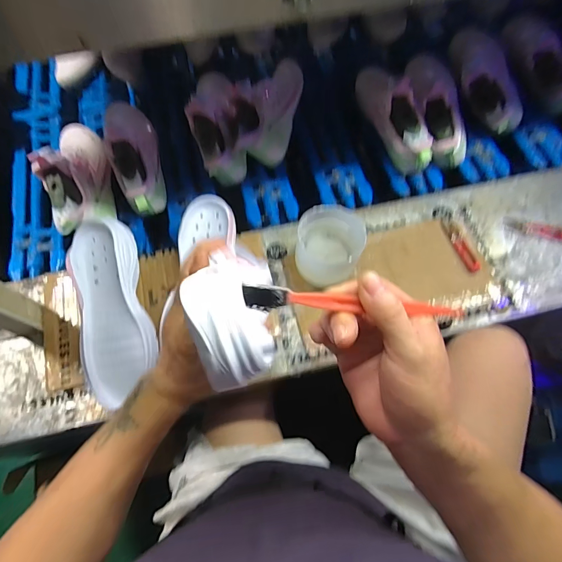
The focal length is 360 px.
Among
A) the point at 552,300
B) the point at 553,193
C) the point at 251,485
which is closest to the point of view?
the point at 251,485

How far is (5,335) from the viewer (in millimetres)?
519

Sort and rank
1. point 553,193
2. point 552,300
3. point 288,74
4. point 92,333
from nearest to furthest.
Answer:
point 92,333
point 552,300
point 553,193
point 288,74

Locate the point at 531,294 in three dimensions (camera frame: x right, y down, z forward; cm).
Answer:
(38.9, 2.0, 55.4)

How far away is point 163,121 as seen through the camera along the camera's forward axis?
0.738 metres

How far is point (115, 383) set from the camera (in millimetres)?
466

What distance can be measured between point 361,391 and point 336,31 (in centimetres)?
81.8

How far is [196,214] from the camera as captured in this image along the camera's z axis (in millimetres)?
556

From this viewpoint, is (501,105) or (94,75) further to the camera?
(94,75)

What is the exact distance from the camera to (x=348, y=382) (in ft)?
0.933

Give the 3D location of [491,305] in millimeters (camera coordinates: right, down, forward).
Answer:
(316, 36, 537)

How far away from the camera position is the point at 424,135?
0.598m

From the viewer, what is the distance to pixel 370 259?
21.94 inches

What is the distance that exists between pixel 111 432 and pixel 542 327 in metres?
0.812

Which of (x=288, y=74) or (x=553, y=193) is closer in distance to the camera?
(x=553, y=193)

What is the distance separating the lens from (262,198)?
0.645 m

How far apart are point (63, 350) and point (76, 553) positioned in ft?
0.916

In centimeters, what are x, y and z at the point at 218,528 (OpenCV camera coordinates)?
(-5.2, 20.4, 29.4)

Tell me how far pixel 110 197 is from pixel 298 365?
430 mm

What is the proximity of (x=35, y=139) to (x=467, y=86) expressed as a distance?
0.851m

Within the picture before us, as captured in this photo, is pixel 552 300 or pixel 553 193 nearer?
pixel 552 300

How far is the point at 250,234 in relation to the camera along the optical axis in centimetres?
57.7

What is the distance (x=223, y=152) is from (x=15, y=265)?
407 mm
